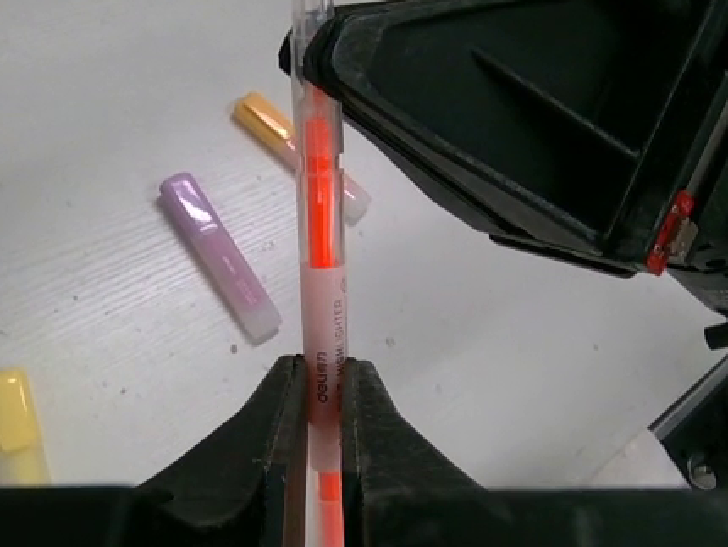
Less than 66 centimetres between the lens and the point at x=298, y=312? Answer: Yes.
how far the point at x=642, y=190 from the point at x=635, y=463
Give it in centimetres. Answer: roughly 40.2 centimetres
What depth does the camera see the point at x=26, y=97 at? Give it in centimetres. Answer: Roughly 42.3 centimetres.
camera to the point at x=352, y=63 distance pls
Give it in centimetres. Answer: 12.4 centimetres or so.
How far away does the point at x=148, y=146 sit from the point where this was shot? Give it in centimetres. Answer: Its depth is about 44.3 centimetres.
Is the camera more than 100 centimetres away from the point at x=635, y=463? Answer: No.
